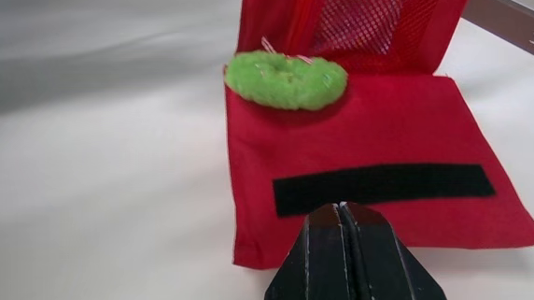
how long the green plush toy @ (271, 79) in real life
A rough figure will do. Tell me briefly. Best guess, 8 centimeters.
